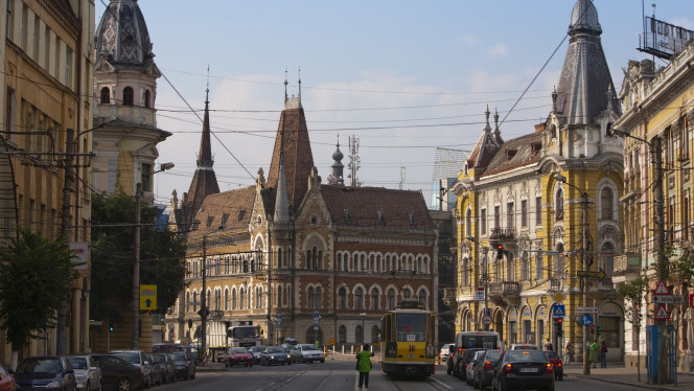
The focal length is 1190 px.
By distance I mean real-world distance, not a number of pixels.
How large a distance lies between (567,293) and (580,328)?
248 centimetres

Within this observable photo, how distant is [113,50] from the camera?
78.8 metres

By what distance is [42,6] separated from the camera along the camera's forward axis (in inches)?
1750

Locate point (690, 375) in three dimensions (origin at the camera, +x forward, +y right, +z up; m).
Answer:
(45.87, 13.22, -6.94)

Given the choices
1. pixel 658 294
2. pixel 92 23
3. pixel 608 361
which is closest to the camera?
pixel 658 294

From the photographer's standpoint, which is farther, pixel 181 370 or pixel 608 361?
pixel 608 361

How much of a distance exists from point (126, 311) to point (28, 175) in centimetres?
2591

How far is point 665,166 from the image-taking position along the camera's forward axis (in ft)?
176

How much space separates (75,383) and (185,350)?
23.3 metres

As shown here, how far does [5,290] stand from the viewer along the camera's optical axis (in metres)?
33.2

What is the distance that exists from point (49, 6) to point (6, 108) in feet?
22.8

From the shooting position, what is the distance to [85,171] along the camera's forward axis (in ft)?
167

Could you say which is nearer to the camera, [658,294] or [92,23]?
[658,294]

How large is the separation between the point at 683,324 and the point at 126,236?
100 ft

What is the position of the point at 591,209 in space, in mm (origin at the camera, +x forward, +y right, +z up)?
(78852, 16177, -935)

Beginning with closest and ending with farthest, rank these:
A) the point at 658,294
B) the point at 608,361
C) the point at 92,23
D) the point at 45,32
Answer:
the point at 658,294
the point at 45,32
the point at 92,23
the point at 608,361

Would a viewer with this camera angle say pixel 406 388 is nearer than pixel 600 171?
Yes

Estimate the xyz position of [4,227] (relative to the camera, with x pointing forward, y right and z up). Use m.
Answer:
(39.15, -11.27, -1.05)

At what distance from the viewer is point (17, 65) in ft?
134

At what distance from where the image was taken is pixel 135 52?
3094 inches

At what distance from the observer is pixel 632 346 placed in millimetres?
63319

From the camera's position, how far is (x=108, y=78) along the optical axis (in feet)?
254

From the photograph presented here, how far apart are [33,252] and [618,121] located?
122ft
